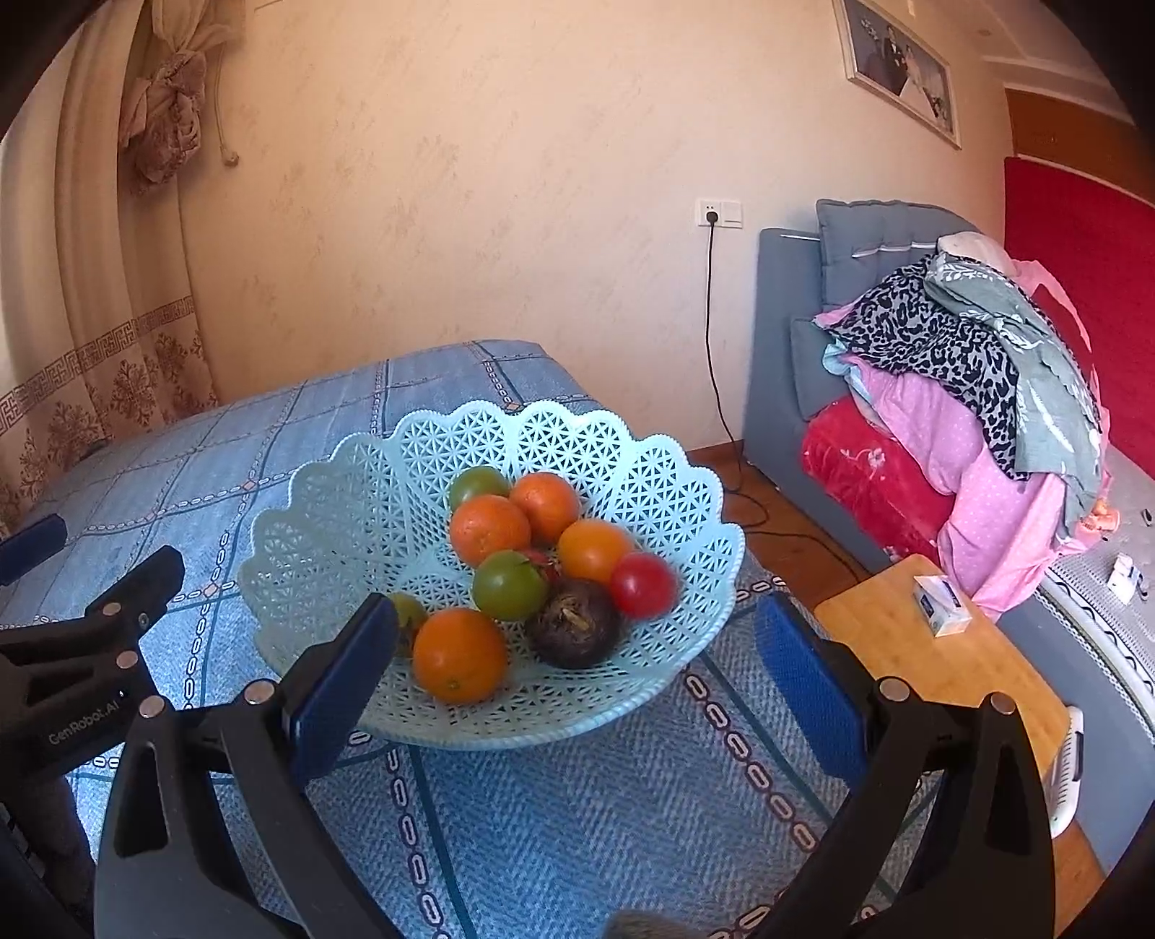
How wide must the gripper open to fit around the green fruit seen at [511, 588] (centimetres)?
=> roughly 2.8 cm
how far away is the blue checked cloth seen at [687, 810] from the camera in this shot
[centimetres]
=> roughly 11.7 cm
between the pale blue lattice basket seen at [362, 523] and the orange fruit seen at [459, 647] which is further from camera
=> the pale blue lattice basket
